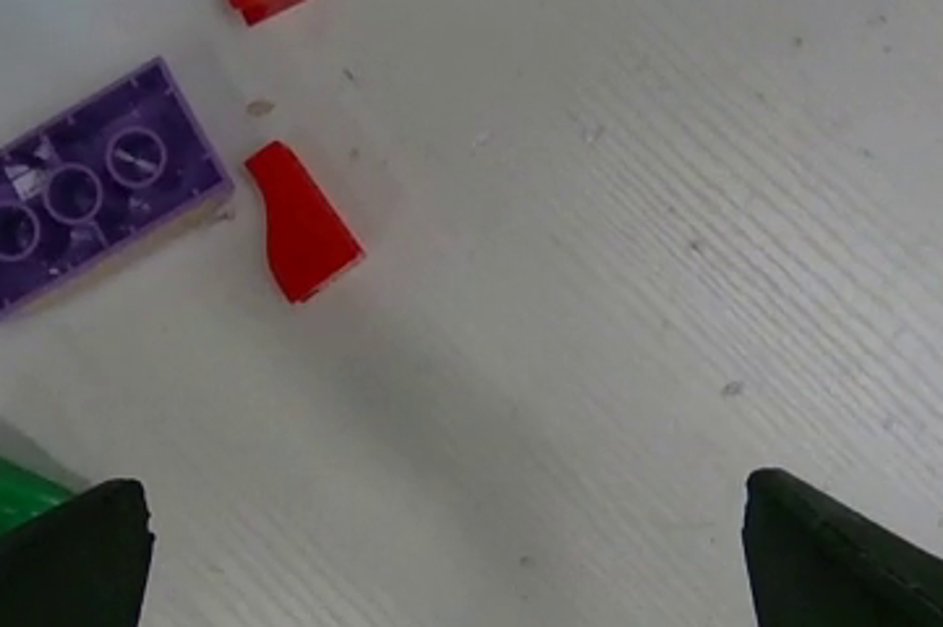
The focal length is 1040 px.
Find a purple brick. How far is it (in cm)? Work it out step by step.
Location: (124, 165)
Edge pixels: (36, 131), (107, 255)
Size in the image = sqrt((107 - 36)^2 + (255 - 131)^2) = 143 px
Actual size: about 3.1 cm
Depth = focal length * actual size / size in the image = 1040 * 3.1 / 143 = 22.5 cm
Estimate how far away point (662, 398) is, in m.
0.245
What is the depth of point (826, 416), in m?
0.245
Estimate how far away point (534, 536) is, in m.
0.247
